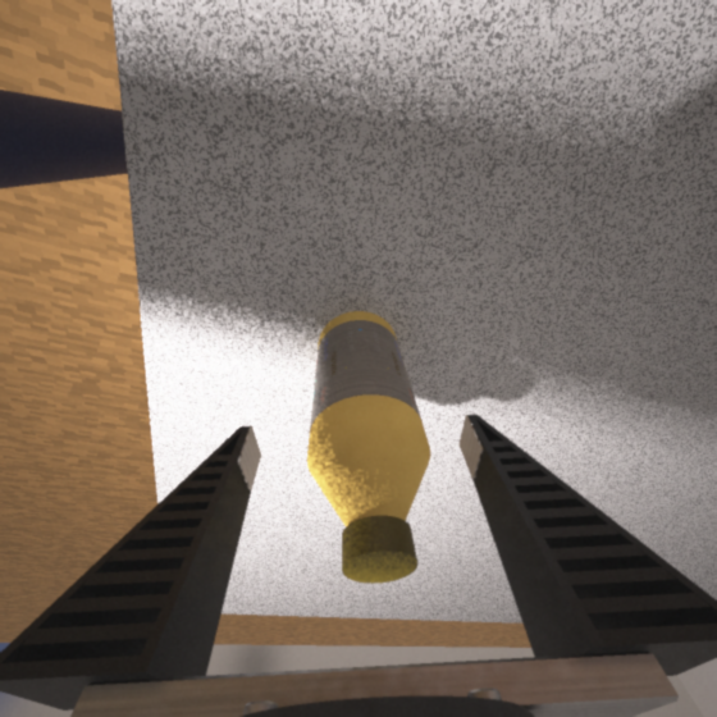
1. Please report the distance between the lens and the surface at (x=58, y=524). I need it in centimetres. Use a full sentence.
The surface at (x=58, y=524) appears at a camera distance of 174.1 cm.
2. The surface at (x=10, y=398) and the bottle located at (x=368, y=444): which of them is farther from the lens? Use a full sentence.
Comparing how far the surface at (x=10, y=398) and the bottle located at (x=368, y=444) are from the camera, the farther is the surface at (x=10, y=398).
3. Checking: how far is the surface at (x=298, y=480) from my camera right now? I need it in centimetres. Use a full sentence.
The range from the camera to the surface at (x=298, y=480) is 35.3 cm.
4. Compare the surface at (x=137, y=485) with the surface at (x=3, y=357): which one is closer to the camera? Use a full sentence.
Between the surface at (x=137, y=485) and the surface at (x=3, y=357), the one that comes first in depth is the surface at (x=3, y=357).
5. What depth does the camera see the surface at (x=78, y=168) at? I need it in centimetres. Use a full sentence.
The z-distance from the camera to the surface at (x=78, y=168) is 39.3 cm.
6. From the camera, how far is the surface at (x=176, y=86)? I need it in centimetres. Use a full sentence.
The range from the camera to the surface at (x=176, y=86) is 15.4 cm.
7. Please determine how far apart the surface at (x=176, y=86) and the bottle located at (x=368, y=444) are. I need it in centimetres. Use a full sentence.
Measured point to point, the surface at (x=176, y=86) and the bottle located at (x=368, y=444) are 20.4 cm apart.
